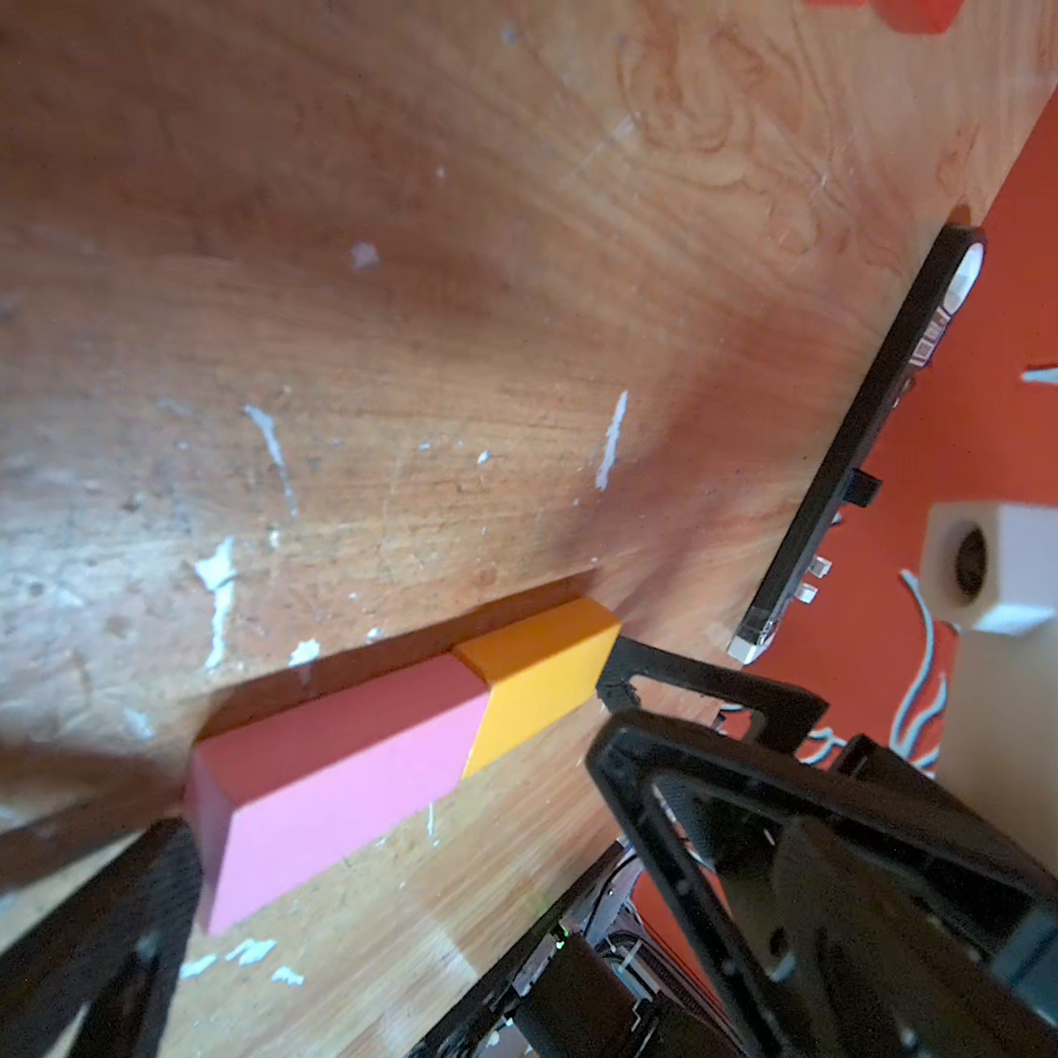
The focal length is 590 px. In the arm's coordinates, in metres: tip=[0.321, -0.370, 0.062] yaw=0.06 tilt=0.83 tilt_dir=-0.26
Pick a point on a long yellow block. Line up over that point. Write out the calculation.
Long yellow block: at (541, 659)
Where the gripper would land: (379, 735)
Offset right in the image ≈ 0.047 m
Offset up in the image ≈ -0.022 m (measured in the arm's xy plane; from this camera angle, the point appears above the landing spot)
Image right, in the arm's axes = (cos(yaw), sin(yaw)) = (cos(0.06), sin(0.06)) = (0.998, 0.060)
Image up, in the arm's axes = (-sin(yaw), cos(yaw)) = (-0.060, 0.998)
Move = offset right × image right + offset up × image up = 0.047 × (0.998, 0.060) + (-0.022) × (-0.060, 0.998) = (0.048, -0.019) m
Goal = tip + move = (0.321, -0.370) + (0.048, -0.019) = (0.369, -0.389) m
Distance to move = √(0.048² + (-0.019)²) = 0.052 m
Lined up to begin with (within 0.02 m)? 0.052 ≥ 0.02, so no
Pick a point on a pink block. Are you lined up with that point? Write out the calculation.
Pink block: at (318, 777)
Where the gripper would land: (379, 735)
Offset right in the image ≈ -0.013 m
Offset up in the image ≈ 0.006 m (measured in the arm's xy plane; from this camera angle, the point appears below the landing spot)
Image right, in the arm's axes = (cos(yaw), sin(yaw)) = (cos(0.06), sin(0.06)) = (0.998, 0.060)
Image up, in the arm's axes = (-sin(yaw), cos(yaw)) = (-0.060, 0.998)
Move = offset right × image right + offset up × image up = -0.013 × (0.998, 0.060) + 0.006 × (-0.060, 0.998) = (-0.013, 0.005) m
Goal = tip + move = (0.321, -0.370) + (-0.013, 0.005) = (0.308, -0.365) m
Distance to move = √((-0.013)² + 0.005²) = 0.014 m
Lined up (within 0.02 m)? 0.014 < 0.02, so yes
